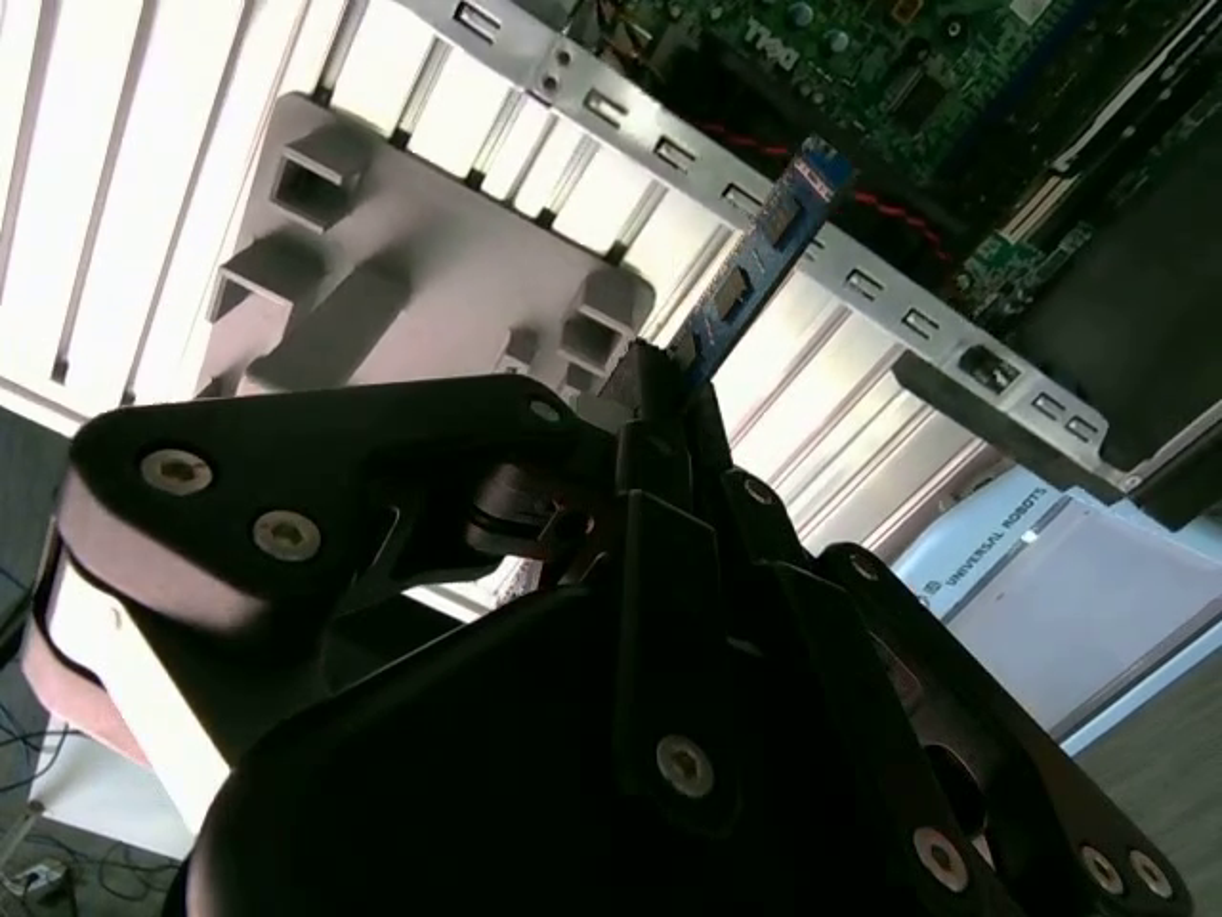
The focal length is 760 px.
Estimate the grey holder block at (325, 163)'s real width, not how big it looks in the image. Roughly 38mm.
